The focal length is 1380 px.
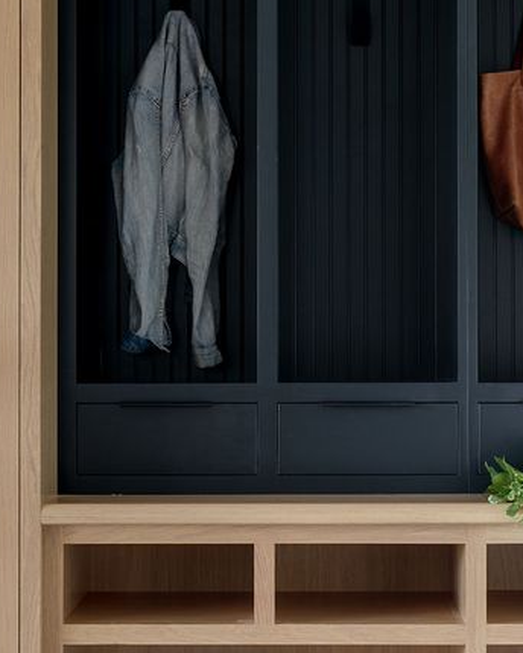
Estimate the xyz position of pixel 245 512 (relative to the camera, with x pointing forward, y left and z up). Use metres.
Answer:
(2.93, 0.03, -0.39)

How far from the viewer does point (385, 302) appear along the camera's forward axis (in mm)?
3457

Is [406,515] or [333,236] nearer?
[406,515]

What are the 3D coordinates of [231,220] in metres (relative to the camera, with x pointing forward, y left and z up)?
(3.43, 0.07, 0.26)

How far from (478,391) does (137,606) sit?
906 millimetres

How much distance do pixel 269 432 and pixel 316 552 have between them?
39 centimetres

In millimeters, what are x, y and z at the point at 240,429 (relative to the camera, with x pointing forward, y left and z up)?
(3147, 45, -230)

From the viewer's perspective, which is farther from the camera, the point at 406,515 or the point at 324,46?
the point at 324,46

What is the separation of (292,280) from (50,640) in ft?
3.42

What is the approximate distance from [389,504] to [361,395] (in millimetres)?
291

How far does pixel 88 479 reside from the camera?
3.17 meters

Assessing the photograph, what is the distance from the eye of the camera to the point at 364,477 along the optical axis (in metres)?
3.13

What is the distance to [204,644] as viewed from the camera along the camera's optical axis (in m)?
3.04

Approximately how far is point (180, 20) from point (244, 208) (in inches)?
19.1

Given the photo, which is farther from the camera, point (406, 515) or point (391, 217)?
point (391, 217)

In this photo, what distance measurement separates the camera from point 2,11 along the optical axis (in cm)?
291

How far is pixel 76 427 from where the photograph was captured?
3169 mm

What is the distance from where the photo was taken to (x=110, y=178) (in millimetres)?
3404

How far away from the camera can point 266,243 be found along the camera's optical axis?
10.2 ft

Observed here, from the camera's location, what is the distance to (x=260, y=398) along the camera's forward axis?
314 cm

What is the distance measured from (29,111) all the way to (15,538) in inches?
35.0
